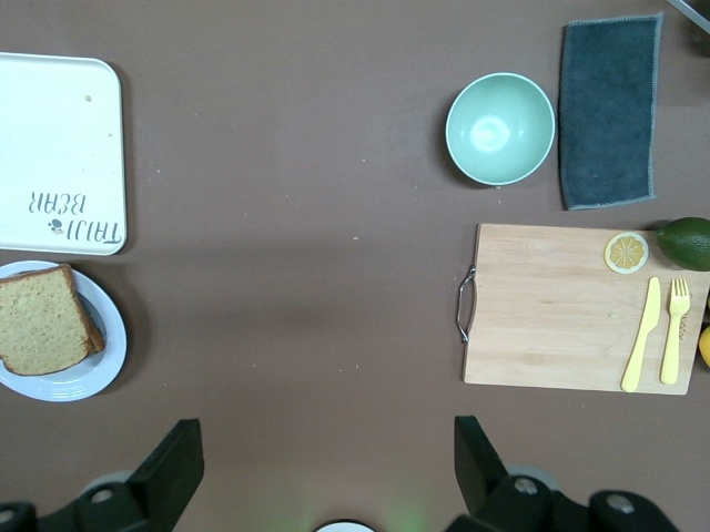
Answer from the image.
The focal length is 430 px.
Is the green bowl at x=501, y=116 too wide to fit between gripper fingers opened all the way to 22 cm? True or false?
false

What vertical direction in the picture is the cutting board at x=556, y=320 from the plate at x=62, y=182, up or down?
down

Moving the plate at x=62, y=182 toward the cutting board at x=556, y=320: is that a move to the left or to the right in this view?
right

Centring the green bowl at x=501, y=116 horizontally in the frame: does it need to travel right or left?
left

The green bowl at x=501, y=116 is the goal: which vertical direction on screen gets the cutting board at x=556, y=320 there?
up

